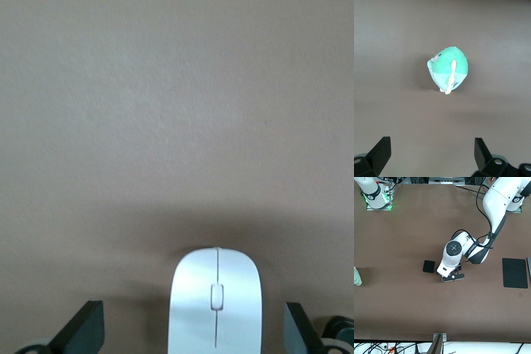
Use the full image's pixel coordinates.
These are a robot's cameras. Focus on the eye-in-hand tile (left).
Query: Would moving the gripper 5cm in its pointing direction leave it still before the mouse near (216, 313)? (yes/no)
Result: no
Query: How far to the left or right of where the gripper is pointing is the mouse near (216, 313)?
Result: Roughly 1.1cm to the right.
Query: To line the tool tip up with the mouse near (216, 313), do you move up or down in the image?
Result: In the picture, down.
